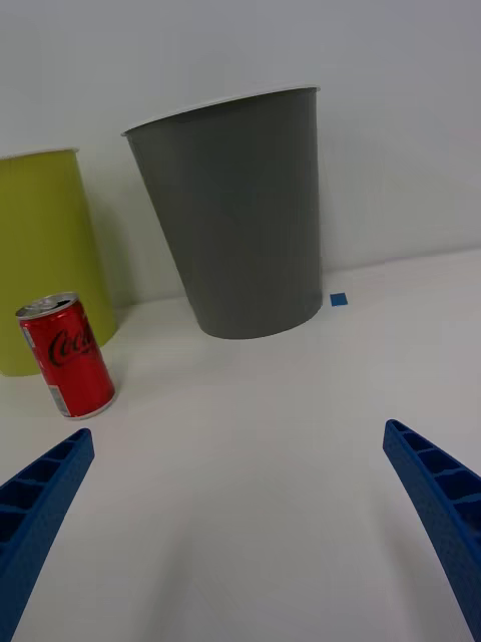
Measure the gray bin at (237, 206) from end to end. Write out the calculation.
True size ≈ 22.7 cm
Endpoints: (219, 103), (270, 334)
Apparent size = √((270 − 219)² + (334 − 103)²) = 237 px
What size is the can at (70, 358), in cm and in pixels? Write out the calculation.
True size ≈ 11.2 cm
Endpoints: (43, 298), (95, 413)
Apparent size = √((95 − 43)² + (413 − 298)²) = 126 px
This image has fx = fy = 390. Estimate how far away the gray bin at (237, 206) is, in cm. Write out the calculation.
Distance from the camera = focal length × true size ÷ apparent size = 390 × 22.7 ÷ 237 = 37.4 cm
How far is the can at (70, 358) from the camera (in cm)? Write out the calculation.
Distance from the camera = focal length × true size ÷ apparent size = 390 × 11.2 ÷ 126 = 34.7 cm
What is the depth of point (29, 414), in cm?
37.8
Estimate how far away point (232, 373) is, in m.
0.372
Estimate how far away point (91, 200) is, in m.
0.555
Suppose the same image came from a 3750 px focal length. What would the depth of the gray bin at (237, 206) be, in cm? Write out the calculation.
Distance from the camera = focal length × true size ÷ apparent size = 3750 × 22.7 ÷ 237 = 359.2 cm
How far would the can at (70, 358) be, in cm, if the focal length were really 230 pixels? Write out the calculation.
Distance from the camera = focal length × true size ÷ apparent size = 230 × 11.2 ÷ 126 = 20.4 cm
